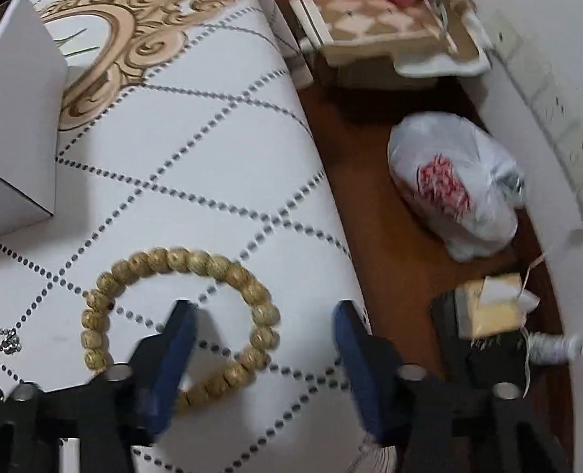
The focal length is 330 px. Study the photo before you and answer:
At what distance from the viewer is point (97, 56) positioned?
0.171 metres

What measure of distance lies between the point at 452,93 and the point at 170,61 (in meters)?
0.764

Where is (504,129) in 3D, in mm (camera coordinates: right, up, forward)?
(448, 215, 562)

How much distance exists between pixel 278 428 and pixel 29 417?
0.092m

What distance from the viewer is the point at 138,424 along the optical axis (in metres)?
0.062

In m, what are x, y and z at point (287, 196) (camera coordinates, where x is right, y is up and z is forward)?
(-0.002, 0.018, 0.145)

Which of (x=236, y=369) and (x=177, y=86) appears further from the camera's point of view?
(x=177, y=86)

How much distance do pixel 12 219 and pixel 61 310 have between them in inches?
2.11

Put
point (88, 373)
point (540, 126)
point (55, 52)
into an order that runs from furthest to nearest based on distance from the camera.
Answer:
point (540, 126) → point (55, 52) → point (88, 373)

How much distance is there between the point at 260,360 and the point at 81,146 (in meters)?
0.143

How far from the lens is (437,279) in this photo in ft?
1.943

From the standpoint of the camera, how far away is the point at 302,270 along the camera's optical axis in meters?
0.136

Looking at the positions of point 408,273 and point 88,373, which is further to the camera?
point 408,273

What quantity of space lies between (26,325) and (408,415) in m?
0.164

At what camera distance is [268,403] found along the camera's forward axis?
11.9cm

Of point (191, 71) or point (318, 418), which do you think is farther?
point (191, 71)

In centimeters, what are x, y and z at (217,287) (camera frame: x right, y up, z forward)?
(-3.0, -2.1, 13.2)

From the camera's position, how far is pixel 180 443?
111 mm

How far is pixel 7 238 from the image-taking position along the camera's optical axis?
5.15 inches

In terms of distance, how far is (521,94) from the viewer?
0.479 m

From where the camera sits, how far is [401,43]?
489 mm

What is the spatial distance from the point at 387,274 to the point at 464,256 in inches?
6.34

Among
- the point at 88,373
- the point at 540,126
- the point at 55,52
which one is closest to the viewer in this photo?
the point at 88,373
